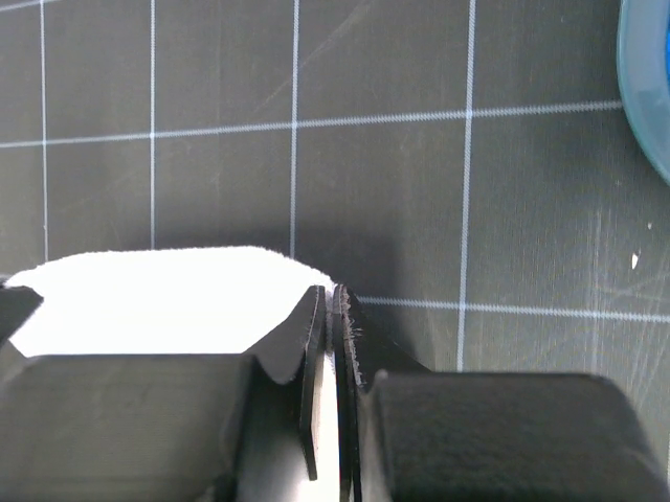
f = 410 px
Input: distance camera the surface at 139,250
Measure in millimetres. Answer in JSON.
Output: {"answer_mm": 297}
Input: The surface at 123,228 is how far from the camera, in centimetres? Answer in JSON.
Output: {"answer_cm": 30.1}
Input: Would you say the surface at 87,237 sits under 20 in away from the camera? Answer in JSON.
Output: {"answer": true}
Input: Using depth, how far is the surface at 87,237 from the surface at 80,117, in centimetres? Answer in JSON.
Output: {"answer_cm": 9.2}
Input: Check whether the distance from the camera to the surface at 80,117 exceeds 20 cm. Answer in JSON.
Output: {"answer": true}
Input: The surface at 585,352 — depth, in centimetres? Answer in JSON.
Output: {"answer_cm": 21.5}
